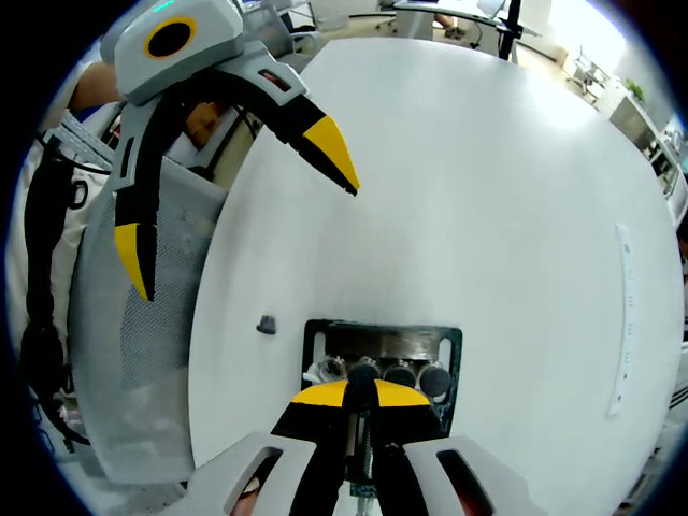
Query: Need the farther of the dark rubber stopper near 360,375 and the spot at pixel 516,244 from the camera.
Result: spot at pixel 516,244
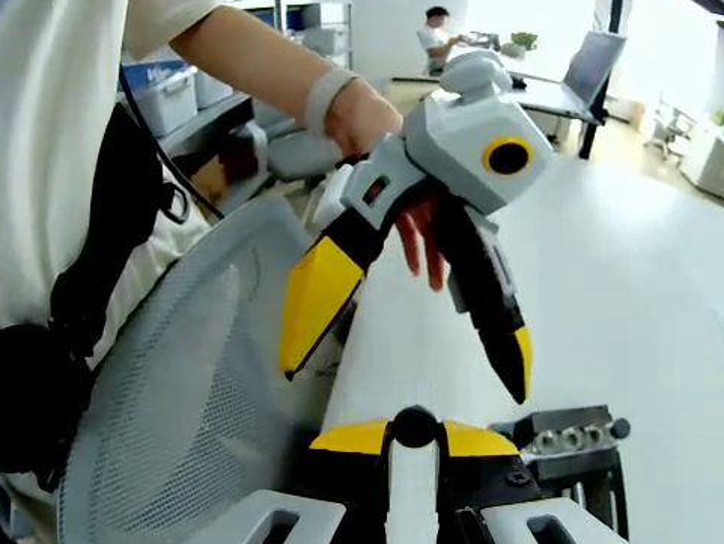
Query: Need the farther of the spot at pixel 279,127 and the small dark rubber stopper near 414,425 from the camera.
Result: spot at pixel 279,127
